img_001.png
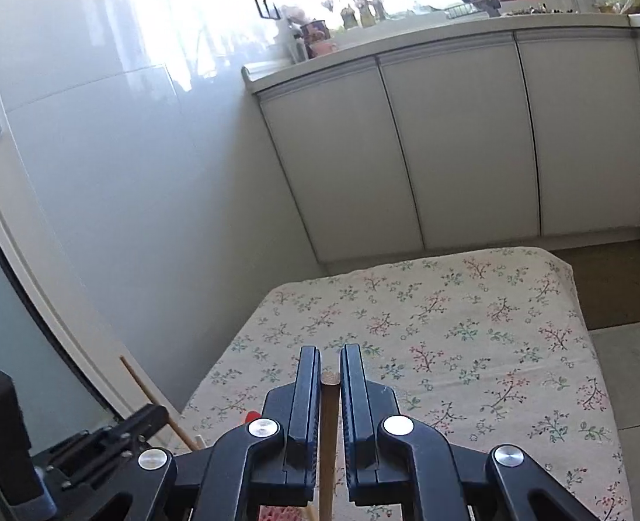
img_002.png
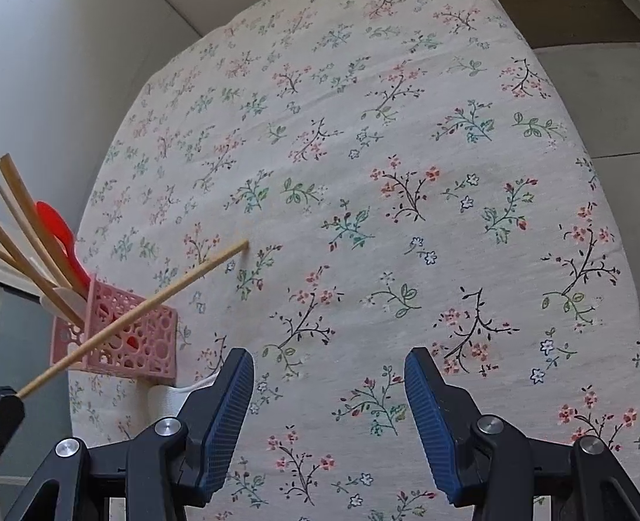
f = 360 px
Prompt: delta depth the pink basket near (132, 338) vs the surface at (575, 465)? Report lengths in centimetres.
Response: 22.0 centimeters

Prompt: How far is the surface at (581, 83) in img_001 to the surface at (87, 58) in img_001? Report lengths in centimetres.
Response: 122.2 centimeters

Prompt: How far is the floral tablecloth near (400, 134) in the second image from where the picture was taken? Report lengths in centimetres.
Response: 27.7 centimeters

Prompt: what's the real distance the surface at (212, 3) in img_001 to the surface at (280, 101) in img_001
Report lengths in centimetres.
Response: 41.1 centimeters

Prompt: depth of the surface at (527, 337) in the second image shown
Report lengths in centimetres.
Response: 19.0 centimeters

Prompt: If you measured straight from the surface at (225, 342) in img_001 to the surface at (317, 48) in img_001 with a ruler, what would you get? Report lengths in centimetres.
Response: 122.2 centimeters

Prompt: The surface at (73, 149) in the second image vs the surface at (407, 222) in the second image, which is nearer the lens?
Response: the surface at (407, 222) in the second image

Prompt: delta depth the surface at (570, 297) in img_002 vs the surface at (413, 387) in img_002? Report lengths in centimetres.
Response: 7.9 centimeters

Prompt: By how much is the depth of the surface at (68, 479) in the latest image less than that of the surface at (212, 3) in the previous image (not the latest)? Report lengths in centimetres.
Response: 81.9 centimeters

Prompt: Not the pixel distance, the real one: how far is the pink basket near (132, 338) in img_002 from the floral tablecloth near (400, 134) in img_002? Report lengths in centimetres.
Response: 28.6 centimeters

